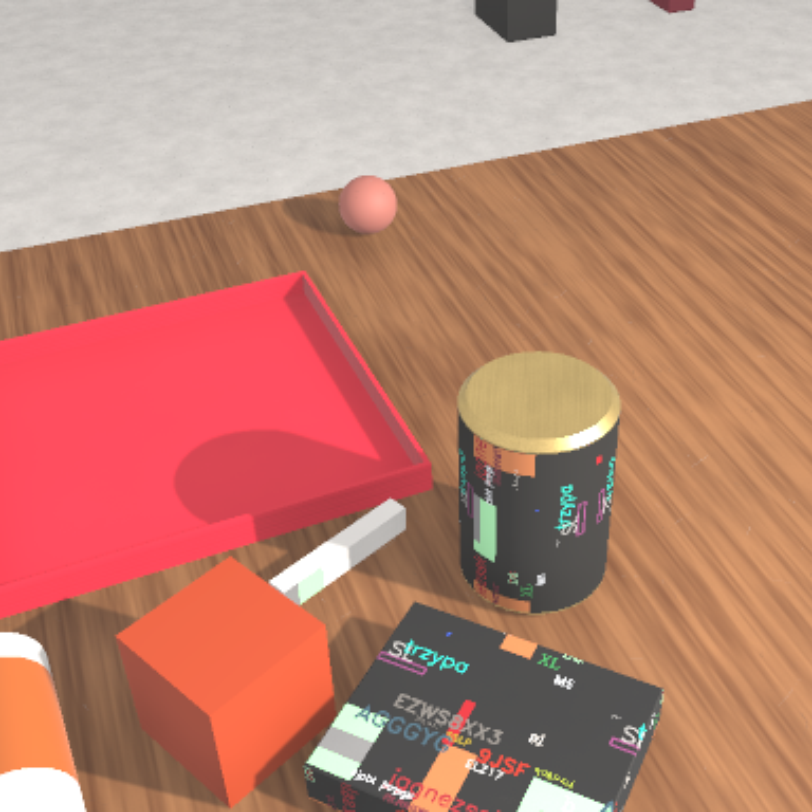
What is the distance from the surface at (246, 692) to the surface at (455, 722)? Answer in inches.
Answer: 3.6
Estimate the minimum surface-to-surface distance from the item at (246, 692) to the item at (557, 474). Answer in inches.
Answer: 3.7
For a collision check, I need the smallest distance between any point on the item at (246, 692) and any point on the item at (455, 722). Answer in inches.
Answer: 0.4
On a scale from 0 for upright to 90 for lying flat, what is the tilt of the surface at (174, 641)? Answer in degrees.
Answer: 90
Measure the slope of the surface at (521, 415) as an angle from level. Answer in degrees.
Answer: 0
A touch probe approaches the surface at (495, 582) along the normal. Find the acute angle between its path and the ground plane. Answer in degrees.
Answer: 0
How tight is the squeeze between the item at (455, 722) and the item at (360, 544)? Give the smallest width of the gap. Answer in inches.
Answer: 2.2
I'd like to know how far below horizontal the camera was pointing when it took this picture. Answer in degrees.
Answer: 38
